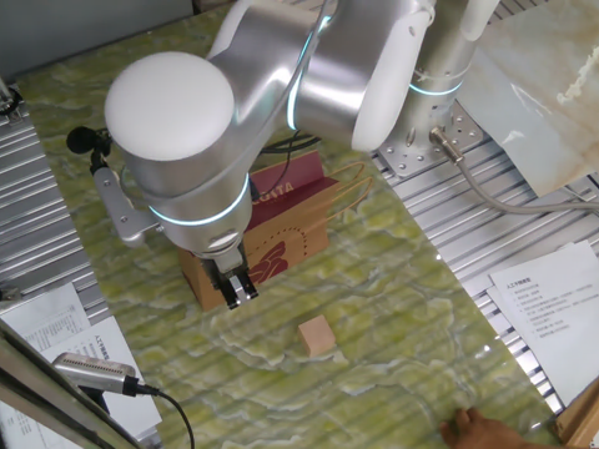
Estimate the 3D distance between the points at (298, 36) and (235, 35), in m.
0.05
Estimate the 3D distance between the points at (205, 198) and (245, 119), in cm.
7.8
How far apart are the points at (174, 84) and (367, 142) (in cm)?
17.9
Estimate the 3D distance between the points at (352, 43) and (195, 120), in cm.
15.7
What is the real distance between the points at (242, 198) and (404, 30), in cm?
20.9
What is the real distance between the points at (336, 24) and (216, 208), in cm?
18.4
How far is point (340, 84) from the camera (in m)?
0.46
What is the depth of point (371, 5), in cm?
46.9
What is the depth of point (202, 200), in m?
0.48
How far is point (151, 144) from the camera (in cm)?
39.6
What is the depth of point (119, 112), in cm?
38.2
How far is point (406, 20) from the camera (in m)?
0.47
